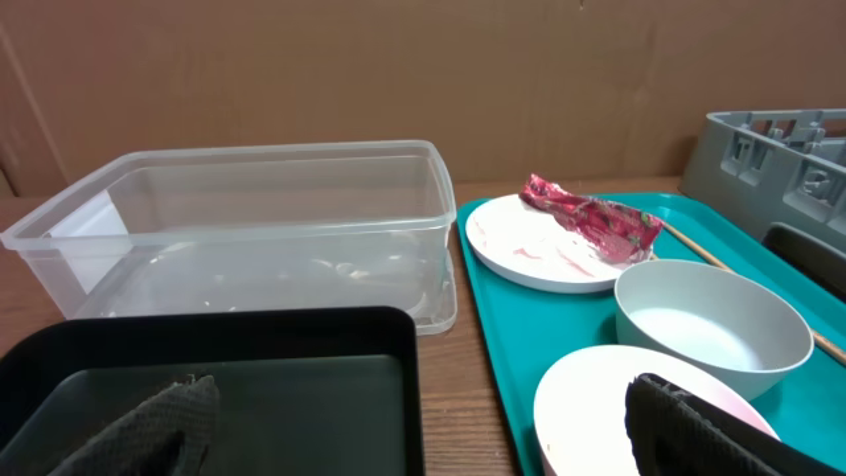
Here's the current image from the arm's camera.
Is the small red shiny wrapper @ <621, 229> farther from the left or right edge of the photo? -> left
Should the camera swing right or left to bring the small red shiny wrapper @ <621, 229> toward the centre of the view? -> right
